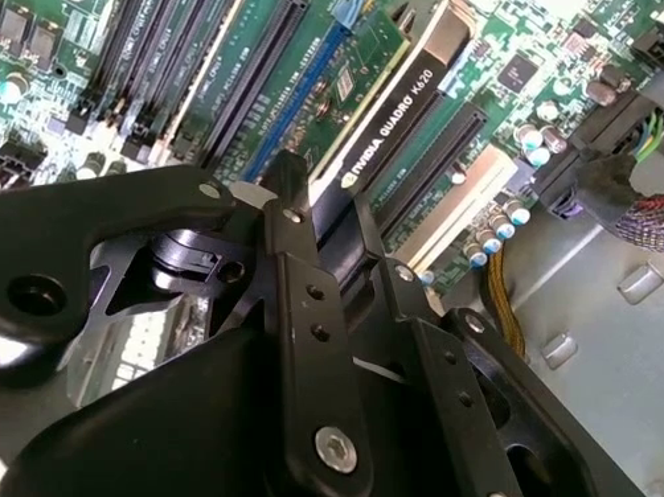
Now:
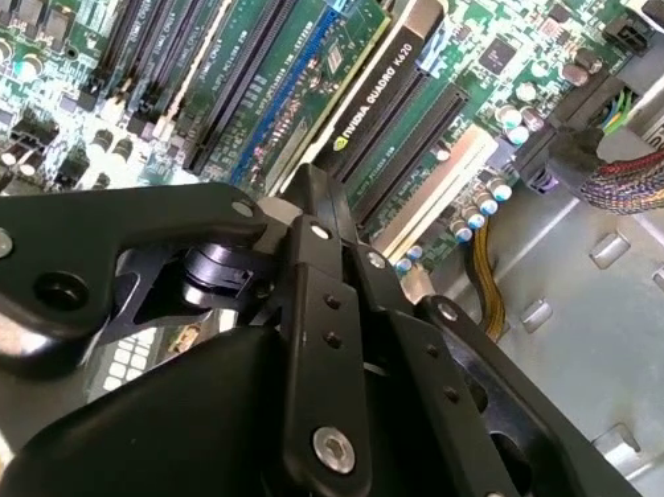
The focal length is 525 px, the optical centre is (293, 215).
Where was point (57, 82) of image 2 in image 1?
[44, 102]
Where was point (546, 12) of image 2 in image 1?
[571, 27]
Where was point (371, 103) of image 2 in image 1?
[384, 136]
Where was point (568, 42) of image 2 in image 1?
[593, 59]
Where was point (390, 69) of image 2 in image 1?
[408, 98]
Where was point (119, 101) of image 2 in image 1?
[112, 123]
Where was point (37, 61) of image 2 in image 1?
[22, 80]
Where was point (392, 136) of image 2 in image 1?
[404, 158]
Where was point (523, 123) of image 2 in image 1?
[543, 144]
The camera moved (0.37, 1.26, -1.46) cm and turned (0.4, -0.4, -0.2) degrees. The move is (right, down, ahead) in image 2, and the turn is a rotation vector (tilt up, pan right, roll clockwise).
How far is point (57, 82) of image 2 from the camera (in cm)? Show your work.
Match in image 1: (44, 102)
Lens distortion: small
With the camera's turn undone = (44, 102) rotated by (-0.4, 0.4, 0.2) degrees = (49, 105)
Shift in y = 105 - 82 = 23 px
Pixels from centre = 105 - 215 = -110 px
Depth = (focal length * move down - pixels from centre * move ahead) / shift = (525 * 1.26 - (-110) * (-1.46)) / 23 = (661.5 - 160.6) / 23 = 500.9 / 23 = 21.8 cm
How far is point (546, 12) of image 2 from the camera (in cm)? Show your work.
Match in image 1: (571, 27)
Lens distortion: small
With the camera's turn undone = (571, 27) rotated by (-0.4, 0.4, 0.2) degrees = (576, 31)
Shift in x = 576 - 546 = 30 px
Pixels from centre = 576 - 293 = 283 px
Depth = (focal length * move right - pixels from centre * move ahead) / shift = (525 * 0.37 - 283 * (-1.46)) / 30 = (194.25 - (-413.18)) / 30 = 607.43 / 30 = 20.2 cm
